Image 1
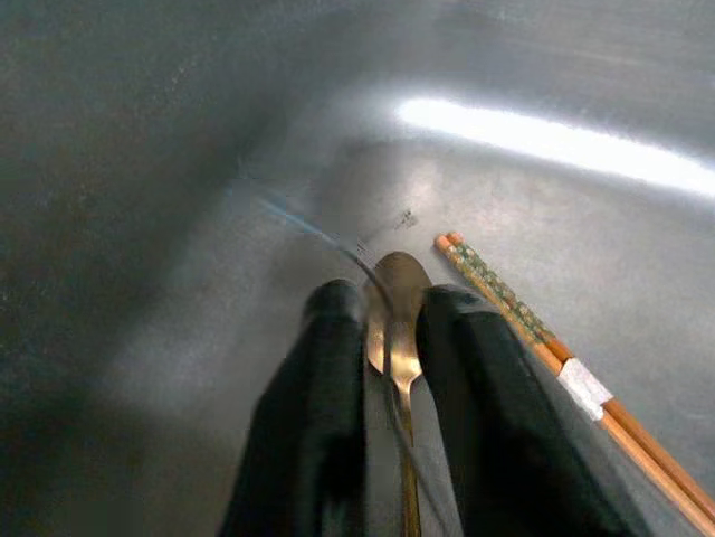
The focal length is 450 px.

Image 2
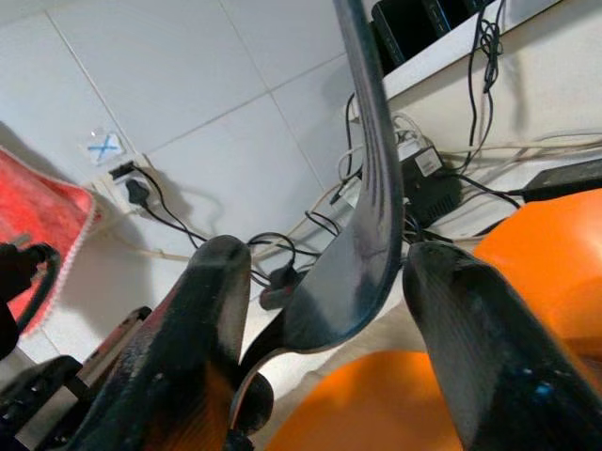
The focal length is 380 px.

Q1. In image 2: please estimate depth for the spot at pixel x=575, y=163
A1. About 42.8 centimeters

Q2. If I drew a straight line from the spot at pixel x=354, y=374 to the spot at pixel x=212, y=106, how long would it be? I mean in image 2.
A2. About 56.4 centimeters

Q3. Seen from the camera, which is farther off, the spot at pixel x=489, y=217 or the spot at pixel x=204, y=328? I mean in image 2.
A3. The spot at pixel x=489, y=217

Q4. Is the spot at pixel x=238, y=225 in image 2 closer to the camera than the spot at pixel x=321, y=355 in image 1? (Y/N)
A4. N

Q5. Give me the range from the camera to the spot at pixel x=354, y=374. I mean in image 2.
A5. About 31.9 centimeters

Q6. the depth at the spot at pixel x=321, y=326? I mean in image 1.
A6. About 7.8 centimeters

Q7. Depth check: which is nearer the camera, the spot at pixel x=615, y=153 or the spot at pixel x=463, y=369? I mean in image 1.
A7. The spot at pixel x=463, y=369

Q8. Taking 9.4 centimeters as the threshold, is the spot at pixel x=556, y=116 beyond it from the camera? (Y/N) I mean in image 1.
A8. Y

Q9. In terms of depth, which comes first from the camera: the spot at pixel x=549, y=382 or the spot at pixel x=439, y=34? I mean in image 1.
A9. The spot at pixel x=549, y=382

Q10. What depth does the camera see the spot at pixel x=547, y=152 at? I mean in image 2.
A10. About 45.9 centimeters

